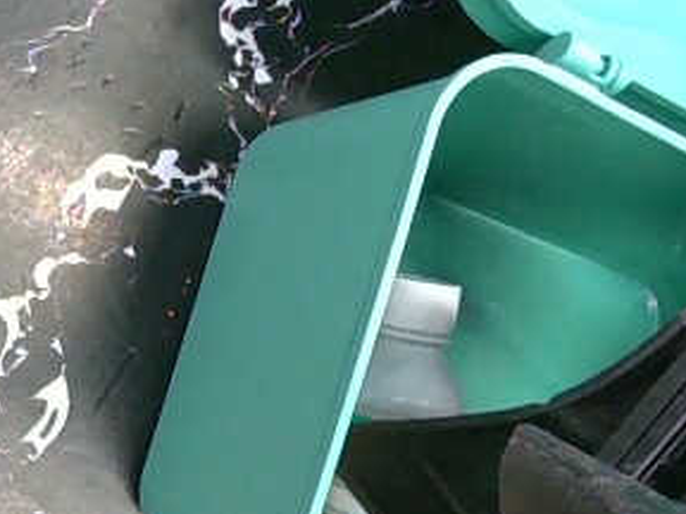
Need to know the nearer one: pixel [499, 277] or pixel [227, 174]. Pixel [227, 174].
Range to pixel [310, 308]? Around 22.6 centimetres.
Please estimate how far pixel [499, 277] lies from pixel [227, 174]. Around 11.7 centimetres.
